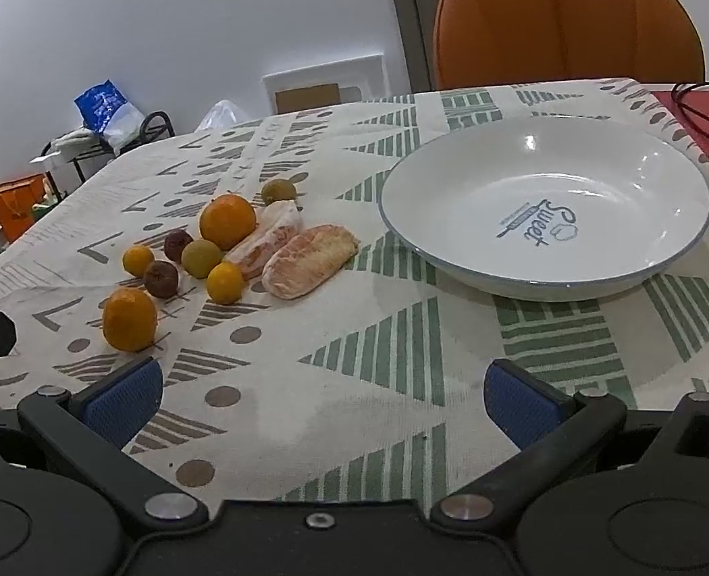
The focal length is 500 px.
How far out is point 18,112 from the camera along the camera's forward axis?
77.49 inches

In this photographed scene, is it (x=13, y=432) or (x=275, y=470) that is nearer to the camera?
(x=13, y=432)

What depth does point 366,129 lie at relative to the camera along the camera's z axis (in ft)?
1.643

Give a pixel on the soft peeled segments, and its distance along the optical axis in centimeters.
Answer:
(309,260), 31.2 centimeters

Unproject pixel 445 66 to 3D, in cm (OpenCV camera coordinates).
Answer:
(14.2, -33.0, 70.1)

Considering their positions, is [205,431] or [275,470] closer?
[275,470]

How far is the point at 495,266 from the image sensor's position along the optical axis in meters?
0.284

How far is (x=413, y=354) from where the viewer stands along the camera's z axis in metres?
0.248

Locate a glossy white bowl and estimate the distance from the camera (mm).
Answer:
[542, 213], 316 mm

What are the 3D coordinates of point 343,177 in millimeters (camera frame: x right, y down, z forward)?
(-9, -92, 413)

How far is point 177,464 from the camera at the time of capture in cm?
21.5

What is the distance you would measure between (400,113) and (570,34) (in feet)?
1.466

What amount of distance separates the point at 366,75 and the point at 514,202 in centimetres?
153.8

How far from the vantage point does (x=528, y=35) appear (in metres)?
0.718

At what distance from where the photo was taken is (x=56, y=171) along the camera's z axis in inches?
77.99

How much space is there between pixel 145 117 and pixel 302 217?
1846 mm

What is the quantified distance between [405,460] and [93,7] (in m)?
2.174

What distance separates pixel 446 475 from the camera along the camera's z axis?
18.8cm

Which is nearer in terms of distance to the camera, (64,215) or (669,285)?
(669,285)
